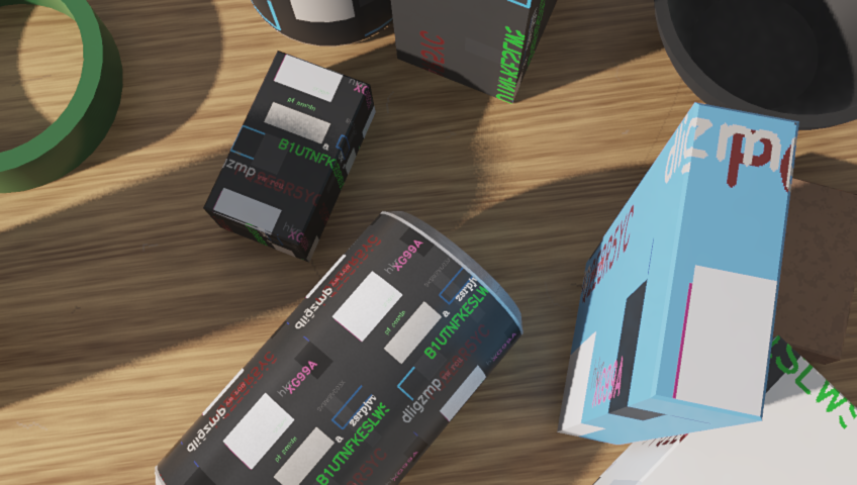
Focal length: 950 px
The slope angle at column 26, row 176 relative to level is 90 degrees.
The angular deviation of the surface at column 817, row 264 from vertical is 90 degrees.
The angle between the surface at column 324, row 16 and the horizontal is 90 degrees.
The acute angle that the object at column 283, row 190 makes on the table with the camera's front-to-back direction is 26 degrees.
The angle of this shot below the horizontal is 76 degrees.
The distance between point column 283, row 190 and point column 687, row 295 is 7.3 in.
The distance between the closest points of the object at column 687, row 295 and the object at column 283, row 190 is 4.0 in.
